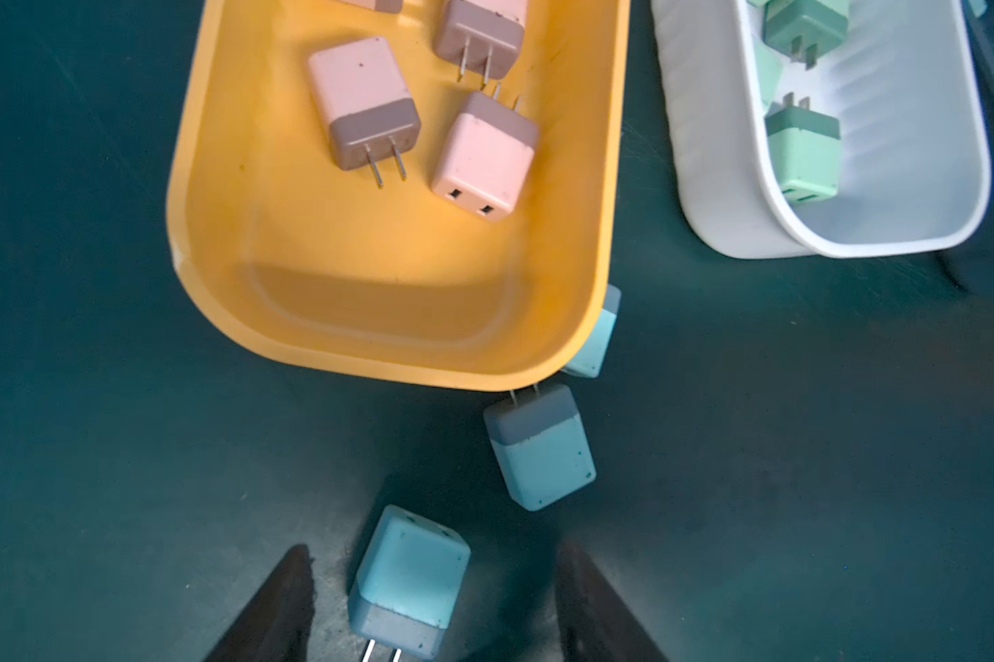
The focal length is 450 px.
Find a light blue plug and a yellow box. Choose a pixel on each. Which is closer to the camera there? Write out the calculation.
Light blue plug: at (408, 575), depth ~ 19.1 cm
Yellow box: at (188, 170), depth ~ 14.2 cm
Comparison: 14.2 < 19.1
Closer: yellow box
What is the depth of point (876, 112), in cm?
28.1
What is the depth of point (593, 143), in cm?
19.2
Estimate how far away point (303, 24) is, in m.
0.221
